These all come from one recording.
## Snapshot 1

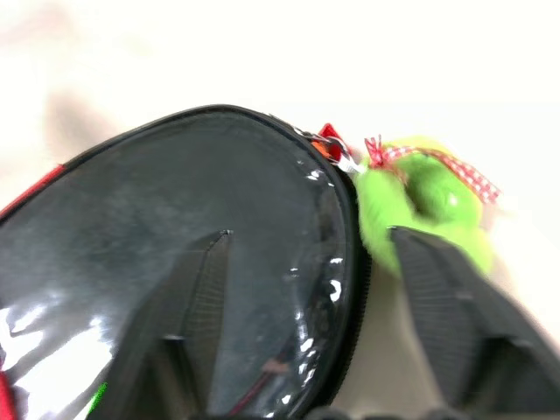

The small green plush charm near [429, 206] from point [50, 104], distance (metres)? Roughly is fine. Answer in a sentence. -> The Euclidean distance from the small green plush charm near [429, 206] to point [50, 104] measures 0.27 metres.
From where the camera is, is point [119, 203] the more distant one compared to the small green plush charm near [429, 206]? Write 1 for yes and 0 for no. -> 1
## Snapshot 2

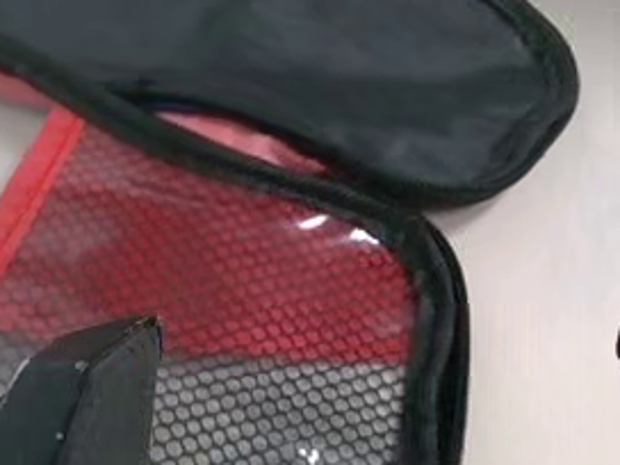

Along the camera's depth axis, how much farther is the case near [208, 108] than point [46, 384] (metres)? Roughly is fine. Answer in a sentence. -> The distance from the camera to the case near [208, 108] exceeds that to point [46, 384] by 0.18 metres.
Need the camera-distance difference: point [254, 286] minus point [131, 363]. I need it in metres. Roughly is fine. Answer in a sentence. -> Seen from the camera, point [254, 286] lies further off than point [131, 363] by about 0.13 metres.
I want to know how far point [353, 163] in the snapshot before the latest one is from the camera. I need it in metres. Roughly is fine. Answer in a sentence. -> The range from the camera to point [353, 163] in the snapshot before the latest one is 0.17 metres.
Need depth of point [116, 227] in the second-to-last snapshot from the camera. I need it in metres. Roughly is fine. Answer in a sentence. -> The distance between the lens and point [116, 227] in the second-to-last snapshot is 0.17 metres.
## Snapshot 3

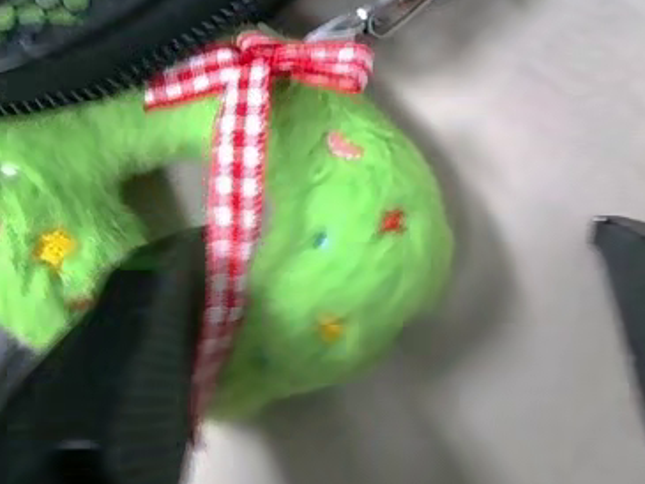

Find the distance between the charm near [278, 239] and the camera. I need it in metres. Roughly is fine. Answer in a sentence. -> From where the picture was taken, the charm near [278, 239] is about 0.10 metres away.
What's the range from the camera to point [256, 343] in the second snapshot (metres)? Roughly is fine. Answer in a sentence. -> The depth of point [256, 343] in the second snapshot is 0.21 metres.
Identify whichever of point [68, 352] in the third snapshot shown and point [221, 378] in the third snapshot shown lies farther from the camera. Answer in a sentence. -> Of point [68, 352] in the third snapshot shown and point [221, 378] in the third snapshot shown, the more remote from the camera is point [221, 378] in the third snapshot shown.
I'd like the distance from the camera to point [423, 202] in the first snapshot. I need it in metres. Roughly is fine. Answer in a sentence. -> Point [423, 202] in the first snapshot has a depth from the camera of 0.13 metres.
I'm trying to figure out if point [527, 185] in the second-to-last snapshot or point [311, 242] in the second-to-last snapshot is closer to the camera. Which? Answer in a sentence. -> Looking at point [527, 185] in the second-to-last snapshot and point [311, 242] in the second-to-last snapshot, what sits nearer the lens is point [311, 242] in the second-to-last snapshot.
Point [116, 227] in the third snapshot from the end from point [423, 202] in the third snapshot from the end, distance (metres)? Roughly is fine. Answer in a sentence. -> Point [423, 202] in the third snapshot from the end lies at a distance from point [116, 227] in the third snapshot from the end of about 0.14 metres.
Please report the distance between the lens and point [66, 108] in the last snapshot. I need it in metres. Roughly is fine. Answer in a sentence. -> The distance between the camera and point [66, 108] in the last snapshot comes out to 0.10 metres.
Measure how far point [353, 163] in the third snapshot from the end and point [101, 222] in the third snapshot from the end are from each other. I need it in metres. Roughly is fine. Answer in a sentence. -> The 3D distance between point [353, 163] in the third snapshot from the end and point [101, 222] in the third snapshot from the end comes to 0.13 metres.
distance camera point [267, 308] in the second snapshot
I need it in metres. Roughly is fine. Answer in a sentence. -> The distance between the lens and point [267, 308] in the second snapshot is 0.22 metres.
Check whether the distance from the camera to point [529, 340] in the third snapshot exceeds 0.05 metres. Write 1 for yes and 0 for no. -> 1
